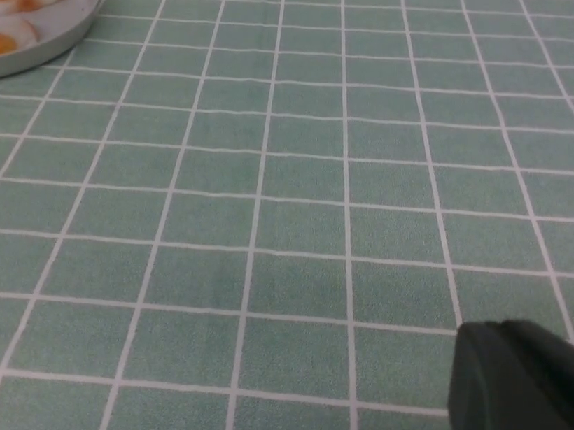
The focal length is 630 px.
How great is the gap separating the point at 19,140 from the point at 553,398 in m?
0.361

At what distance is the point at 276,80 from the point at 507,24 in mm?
197

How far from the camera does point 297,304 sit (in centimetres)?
29.5

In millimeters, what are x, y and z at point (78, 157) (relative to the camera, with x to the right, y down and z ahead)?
(-124, -34, 372)

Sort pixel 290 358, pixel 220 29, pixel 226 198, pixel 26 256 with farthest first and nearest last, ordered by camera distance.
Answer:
pixel 220 29
pixel 226 198
pixel 26 256
pixel 290 358

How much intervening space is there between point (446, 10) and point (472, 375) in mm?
479

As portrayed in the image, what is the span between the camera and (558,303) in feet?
0.992

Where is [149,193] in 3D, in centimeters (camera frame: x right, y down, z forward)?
(-7.7, -1.2, 35.0)

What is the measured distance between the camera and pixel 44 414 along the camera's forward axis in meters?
0.249

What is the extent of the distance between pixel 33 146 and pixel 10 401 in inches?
6.96

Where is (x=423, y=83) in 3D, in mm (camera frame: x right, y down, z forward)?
(93, -90, 442)

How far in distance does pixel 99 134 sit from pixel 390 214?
7.27 inches

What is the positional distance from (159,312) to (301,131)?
0.160 metres

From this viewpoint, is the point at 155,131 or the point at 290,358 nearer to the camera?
the point at 290,358

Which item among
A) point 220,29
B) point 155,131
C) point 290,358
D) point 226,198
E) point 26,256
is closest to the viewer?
point 290,358

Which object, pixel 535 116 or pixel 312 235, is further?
pixel 535 116

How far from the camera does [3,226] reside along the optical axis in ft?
1.072

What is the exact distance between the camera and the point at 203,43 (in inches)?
18.83

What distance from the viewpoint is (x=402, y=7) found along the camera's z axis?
528 mm

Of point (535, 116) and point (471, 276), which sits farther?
point (535, 116)

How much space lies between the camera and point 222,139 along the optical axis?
0.389 meters

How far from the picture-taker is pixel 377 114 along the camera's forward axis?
0.413 meters

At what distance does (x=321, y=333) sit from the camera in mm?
284
